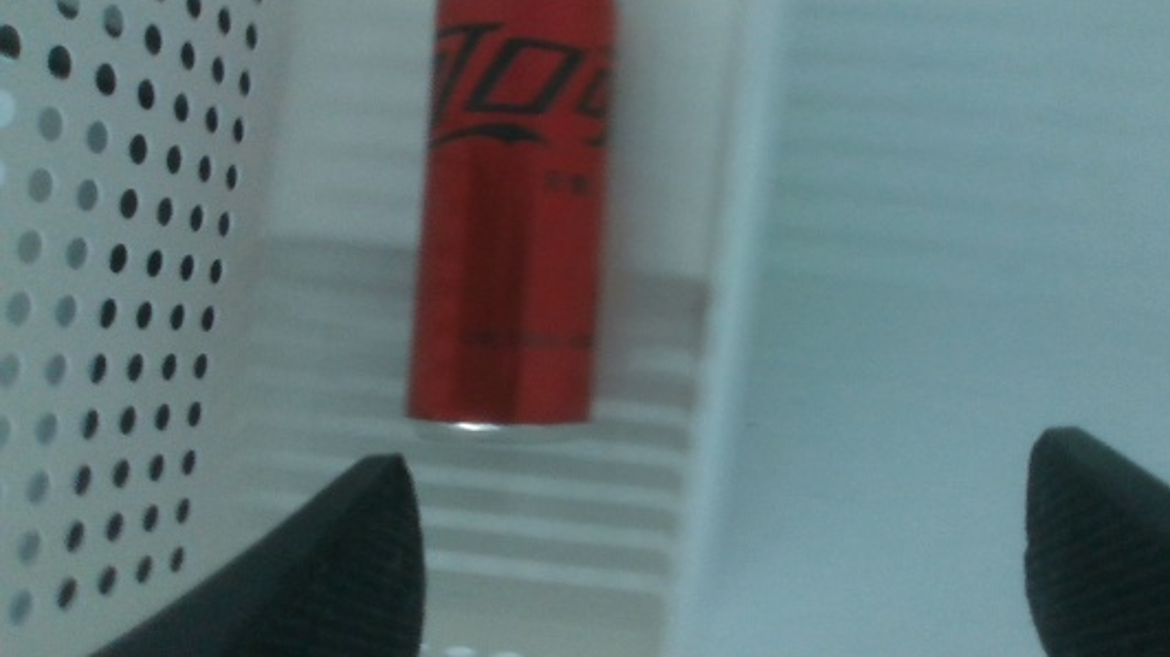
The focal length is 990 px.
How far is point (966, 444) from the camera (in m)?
0.331
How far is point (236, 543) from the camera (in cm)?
33.8
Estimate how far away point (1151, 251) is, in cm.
33.3
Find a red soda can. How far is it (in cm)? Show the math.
Position in the image: (513, 196)
Opposite edges: (428, 179), (605, 192)
Size in the image = √((605 − 428)² + (192 − 179)²) = 177 px
Actual size ≈ 5.2 cm
Depth = focal length × actual size ÷ size in the image = 990 × 5.2 ÷ 177 = 29.1 cm
